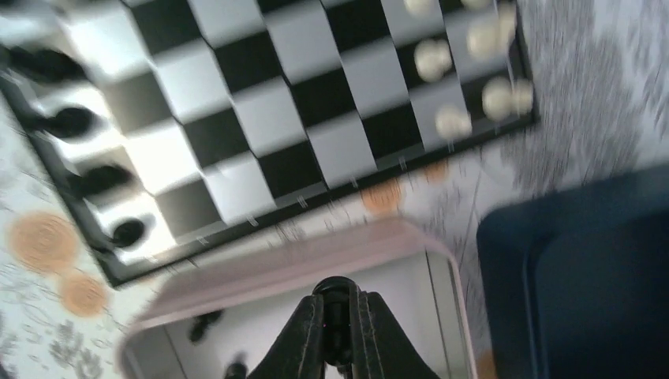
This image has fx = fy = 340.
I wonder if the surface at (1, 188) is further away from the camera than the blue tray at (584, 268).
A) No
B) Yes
A) No
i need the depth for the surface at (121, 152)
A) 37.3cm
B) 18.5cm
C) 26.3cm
B) 18.5cm
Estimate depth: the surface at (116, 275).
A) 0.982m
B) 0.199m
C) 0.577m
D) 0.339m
B) 0.199m
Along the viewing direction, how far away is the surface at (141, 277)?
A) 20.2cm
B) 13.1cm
A) 20.2cm
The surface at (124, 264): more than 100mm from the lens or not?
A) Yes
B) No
A) Yes
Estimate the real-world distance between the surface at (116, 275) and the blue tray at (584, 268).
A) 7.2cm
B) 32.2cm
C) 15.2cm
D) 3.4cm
B) 32.2cm
